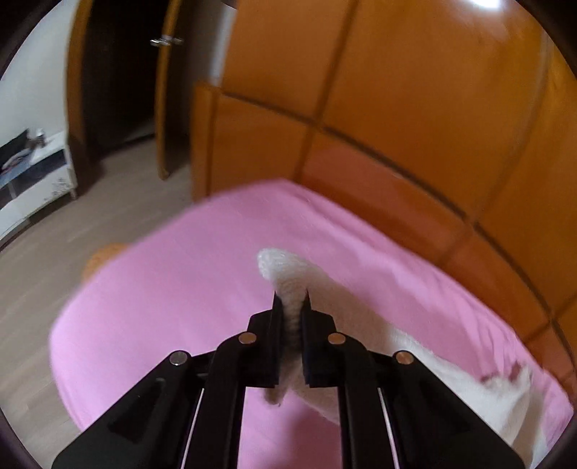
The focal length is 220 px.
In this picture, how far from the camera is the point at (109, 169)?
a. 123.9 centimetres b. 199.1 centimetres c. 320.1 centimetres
a
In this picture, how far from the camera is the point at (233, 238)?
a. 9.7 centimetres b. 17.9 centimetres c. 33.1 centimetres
c
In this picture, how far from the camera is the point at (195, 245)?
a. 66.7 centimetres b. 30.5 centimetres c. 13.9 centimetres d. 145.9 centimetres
b
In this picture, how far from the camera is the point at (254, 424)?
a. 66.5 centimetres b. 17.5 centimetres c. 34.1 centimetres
b
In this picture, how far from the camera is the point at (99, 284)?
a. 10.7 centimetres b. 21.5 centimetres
b
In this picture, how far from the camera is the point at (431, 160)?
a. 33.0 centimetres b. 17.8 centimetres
a
